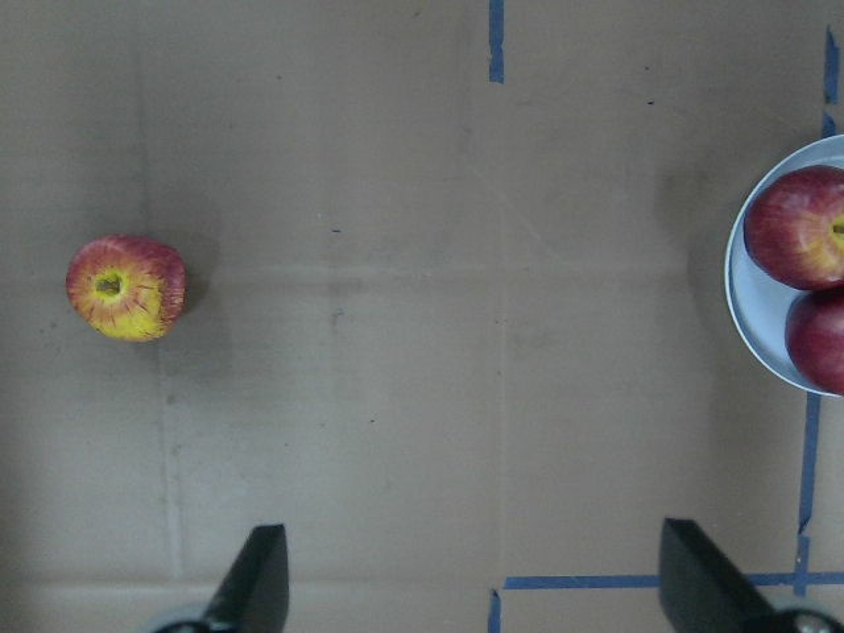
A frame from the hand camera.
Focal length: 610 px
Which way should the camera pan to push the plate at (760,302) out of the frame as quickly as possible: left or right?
Left
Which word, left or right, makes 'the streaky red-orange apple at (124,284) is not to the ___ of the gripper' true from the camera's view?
Right
